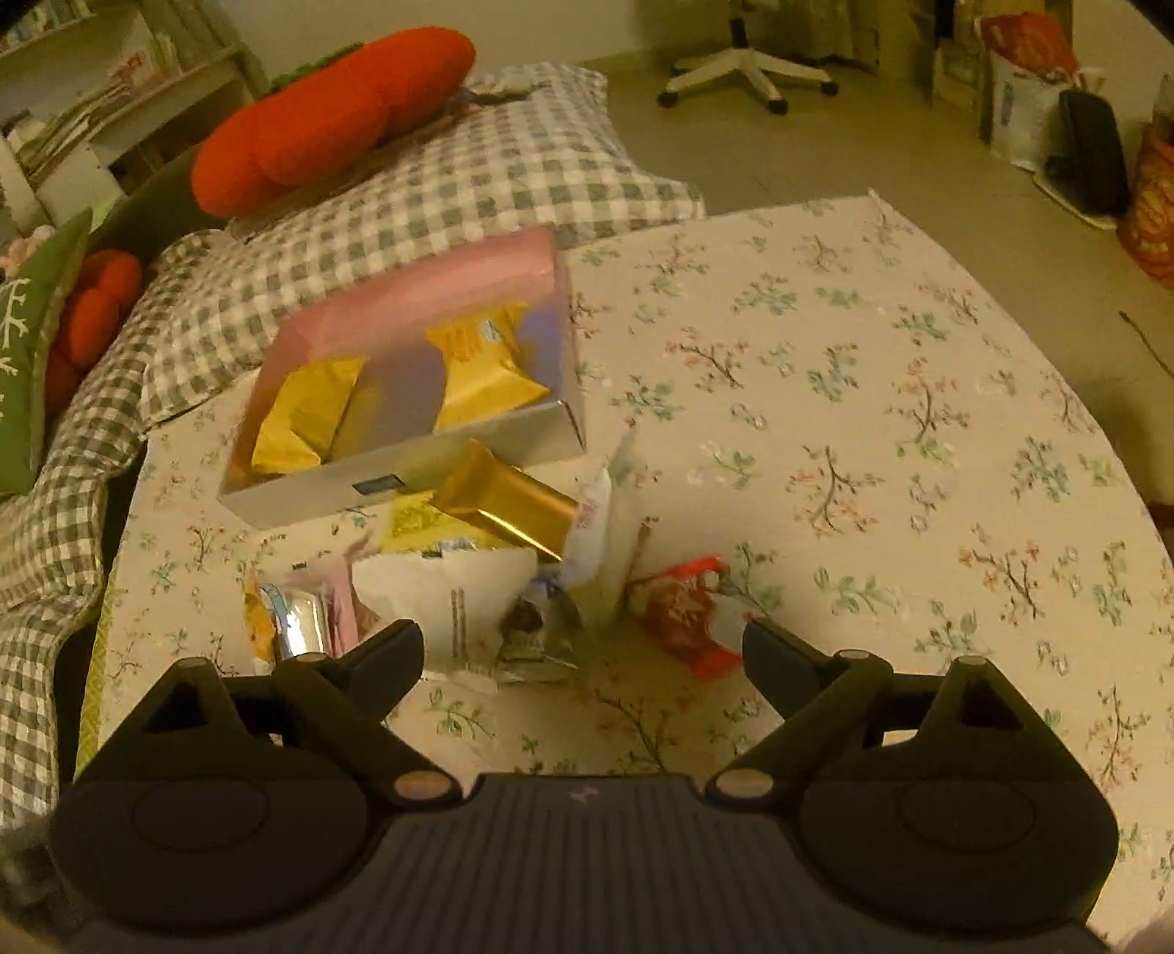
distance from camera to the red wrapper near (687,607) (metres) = 0.213
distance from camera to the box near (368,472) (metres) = 0.298
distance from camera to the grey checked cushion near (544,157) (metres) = 0.405
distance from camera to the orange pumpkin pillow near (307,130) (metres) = 0.386
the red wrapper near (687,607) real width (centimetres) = 3.7
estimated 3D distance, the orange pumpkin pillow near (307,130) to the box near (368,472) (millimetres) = 377
